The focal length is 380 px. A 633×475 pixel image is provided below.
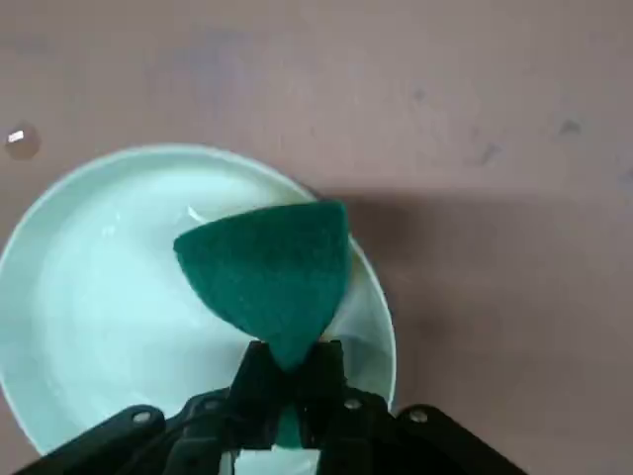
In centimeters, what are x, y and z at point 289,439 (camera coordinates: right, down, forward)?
(-1.0, 6.7, 12.9)

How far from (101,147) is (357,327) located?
14.2cm

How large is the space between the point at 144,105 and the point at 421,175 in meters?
0.125

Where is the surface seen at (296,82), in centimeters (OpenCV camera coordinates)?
(-1.0, -6.7, 16.1)

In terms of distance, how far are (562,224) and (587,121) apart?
0.042 metres

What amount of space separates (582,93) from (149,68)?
0.591ft

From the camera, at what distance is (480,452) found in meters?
0.083

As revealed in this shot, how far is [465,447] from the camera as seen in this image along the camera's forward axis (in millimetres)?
85

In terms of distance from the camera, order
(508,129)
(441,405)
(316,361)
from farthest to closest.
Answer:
(441,405) → (508,129) → (316,361)

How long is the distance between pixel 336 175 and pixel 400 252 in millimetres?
44

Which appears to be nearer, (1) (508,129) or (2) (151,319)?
(1) (508,129)

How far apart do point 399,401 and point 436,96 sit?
0.454ft

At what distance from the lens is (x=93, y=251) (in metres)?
0.178

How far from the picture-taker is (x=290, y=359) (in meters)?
0.129

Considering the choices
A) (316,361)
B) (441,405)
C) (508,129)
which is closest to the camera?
(316,361)

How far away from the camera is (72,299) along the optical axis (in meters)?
0.182

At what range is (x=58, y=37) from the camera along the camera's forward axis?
167mm

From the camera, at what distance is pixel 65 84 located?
170mm

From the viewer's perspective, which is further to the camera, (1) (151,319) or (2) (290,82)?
(1) (151,319)

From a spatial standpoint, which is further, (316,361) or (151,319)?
(151,319)

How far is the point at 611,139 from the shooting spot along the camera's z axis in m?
0.153

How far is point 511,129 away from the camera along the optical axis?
0.512 ft

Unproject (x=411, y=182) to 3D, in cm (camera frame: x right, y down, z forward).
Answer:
(3.9, -2.5, 16.3)
